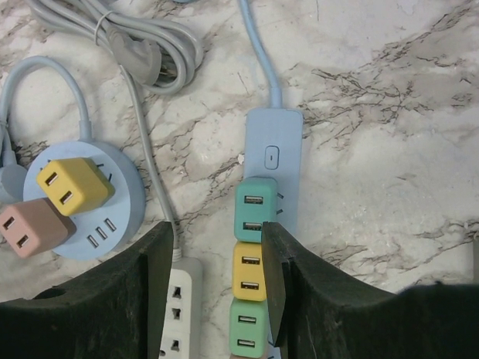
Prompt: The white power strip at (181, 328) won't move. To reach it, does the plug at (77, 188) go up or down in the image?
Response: down

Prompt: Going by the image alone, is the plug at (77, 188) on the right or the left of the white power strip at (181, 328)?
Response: left

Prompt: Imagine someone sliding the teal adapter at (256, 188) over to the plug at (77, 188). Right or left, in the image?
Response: left

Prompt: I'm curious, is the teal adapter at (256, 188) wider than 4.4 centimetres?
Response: nope

